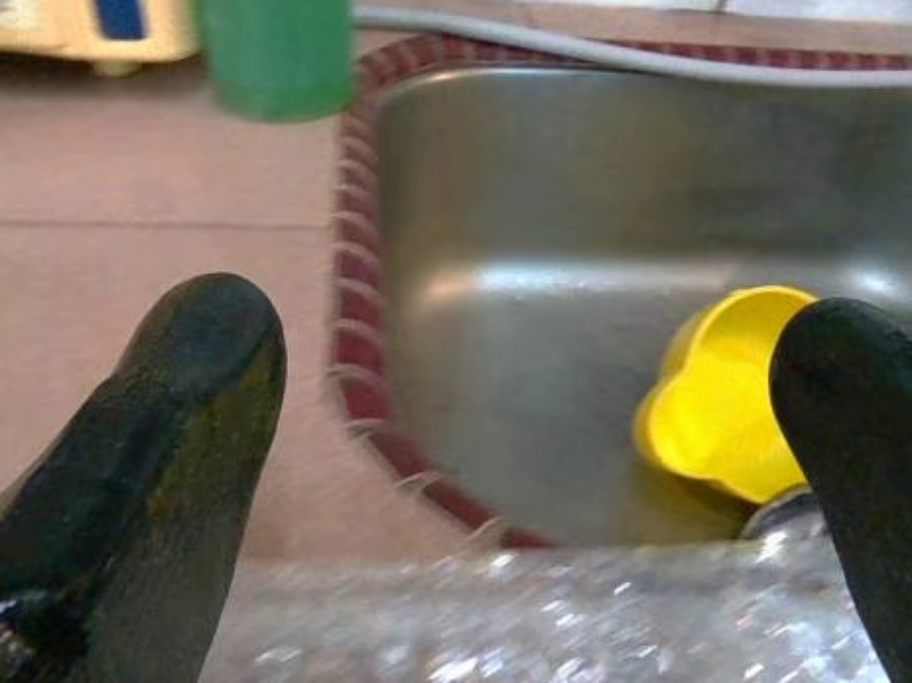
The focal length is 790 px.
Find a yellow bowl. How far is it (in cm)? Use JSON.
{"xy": [721, 414], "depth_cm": 38.7}
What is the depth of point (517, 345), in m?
0.45
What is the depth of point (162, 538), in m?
0.07
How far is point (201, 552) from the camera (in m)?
0.08
